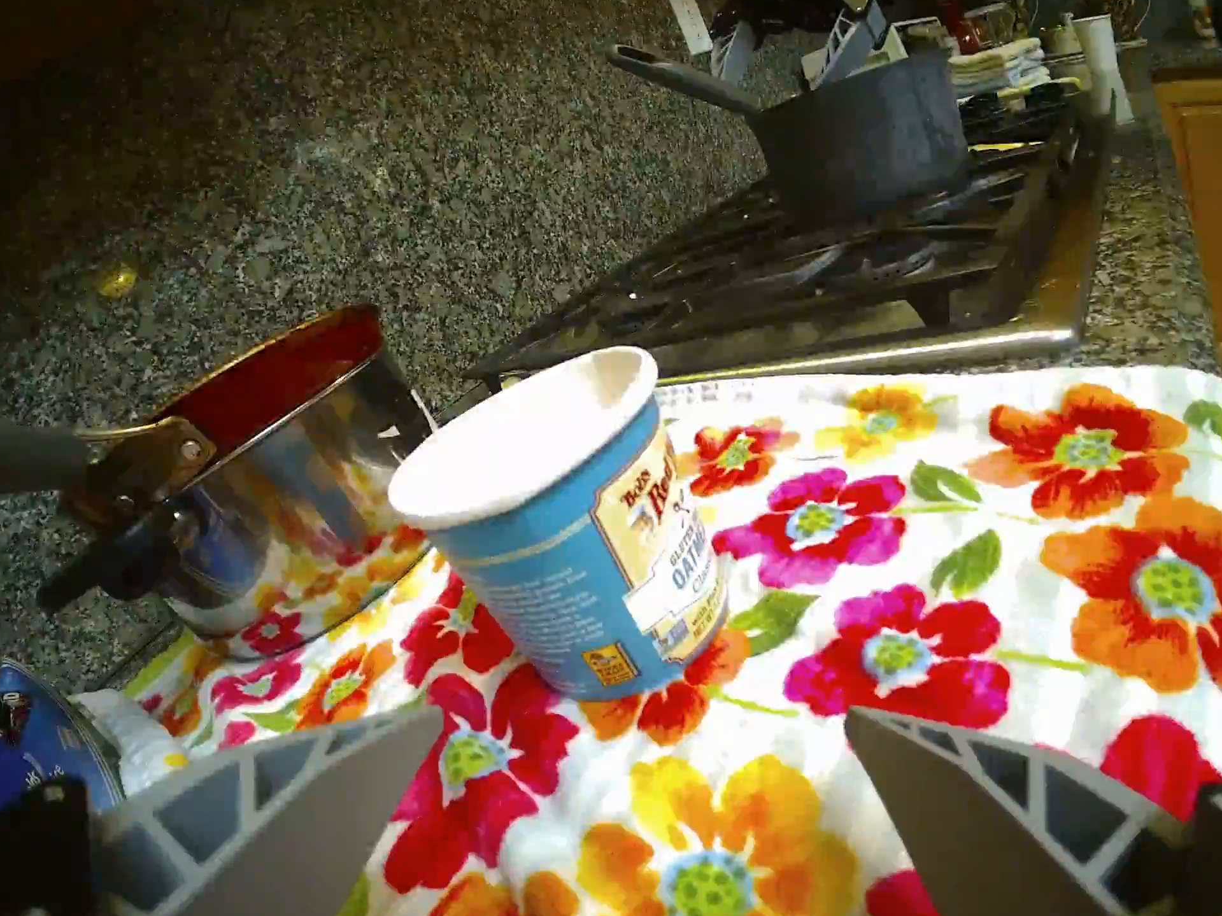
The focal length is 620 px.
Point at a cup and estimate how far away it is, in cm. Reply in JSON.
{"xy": [548, 495], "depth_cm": 14.6}
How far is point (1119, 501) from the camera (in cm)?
16.5
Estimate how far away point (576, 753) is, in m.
0.178
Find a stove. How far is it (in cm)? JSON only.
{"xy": [973, 272], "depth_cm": 27.5}
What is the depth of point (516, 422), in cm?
21.1
